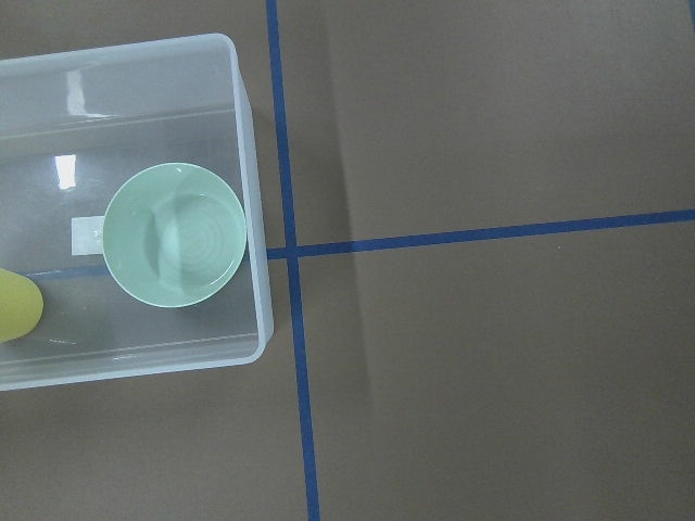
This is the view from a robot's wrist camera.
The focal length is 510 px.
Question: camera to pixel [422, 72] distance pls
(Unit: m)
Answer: 0.472 meters, roughly.

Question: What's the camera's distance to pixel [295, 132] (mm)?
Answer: It's roughly 469 millimeters from the lens.

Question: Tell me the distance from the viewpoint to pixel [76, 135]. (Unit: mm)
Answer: 471 millimeters.

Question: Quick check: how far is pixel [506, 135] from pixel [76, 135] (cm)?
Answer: About 40.0 centimeters, straight-line.

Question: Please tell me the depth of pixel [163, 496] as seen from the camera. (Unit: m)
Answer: 0.441 meters, roughly.

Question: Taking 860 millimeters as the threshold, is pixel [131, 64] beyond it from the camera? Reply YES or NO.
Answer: NO

